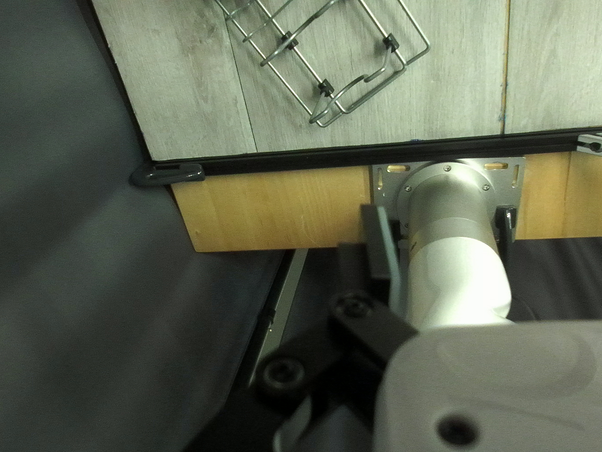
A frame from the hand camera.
How far is the point at 214,350 from where the picture was taken? Give it in m.
0.709m.

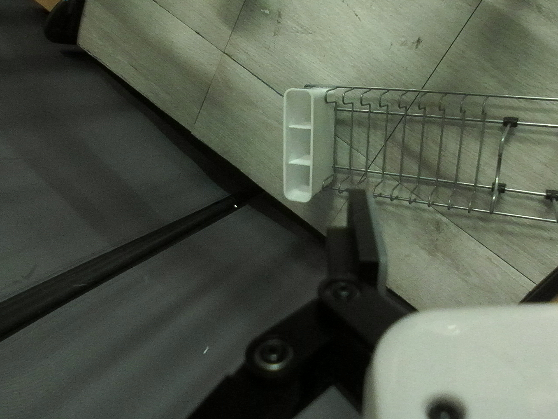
How far is the point at 415,131 from where the picture was taken? Give it in m.
0.624m.

